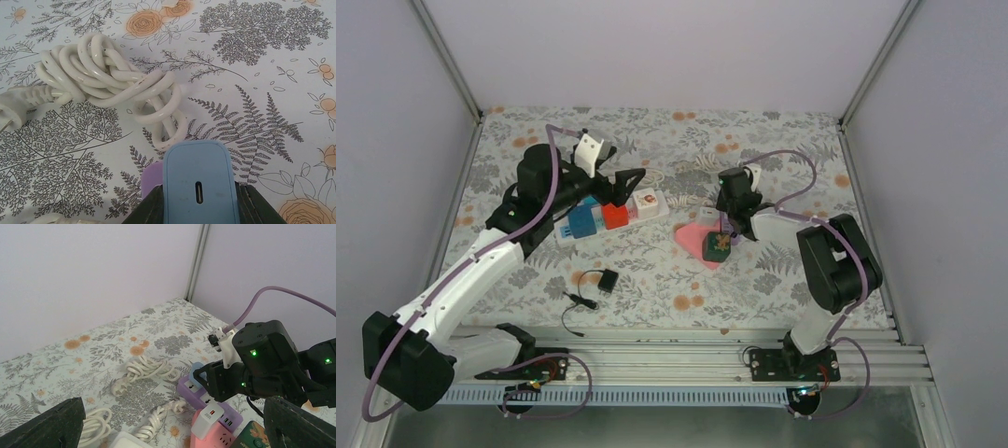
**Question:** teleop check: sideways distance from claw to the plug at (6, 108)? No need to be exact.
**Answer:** Left 16cm.

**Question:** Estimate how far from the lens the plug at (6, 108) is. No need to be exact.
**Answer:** About 17cm.

